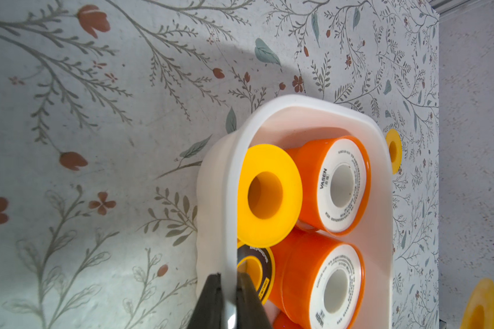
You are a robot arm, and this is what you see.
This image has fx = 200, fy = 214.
- How far is the storage box at pixel column 300, row 104 from the end of the gripper fingers? Give it in inches. Return JSON.
- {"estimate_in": 3.8}
